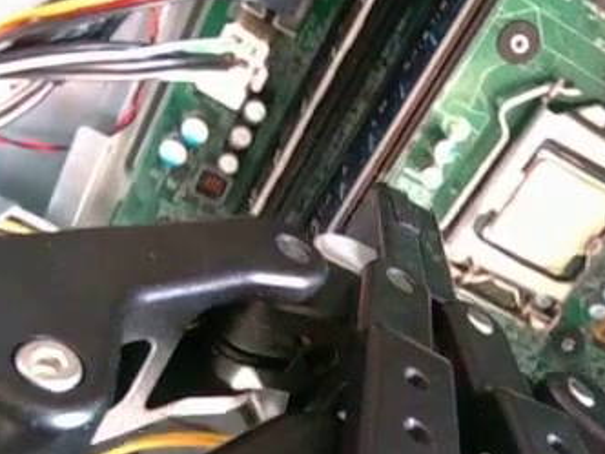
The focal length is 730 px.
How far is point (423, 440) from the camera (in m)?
0.086
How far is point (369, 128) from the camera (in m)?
0.206
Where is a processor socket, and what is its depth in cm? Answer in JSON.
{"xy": [551, 201], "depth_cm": 22.1}
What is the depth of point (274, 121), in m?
0.210
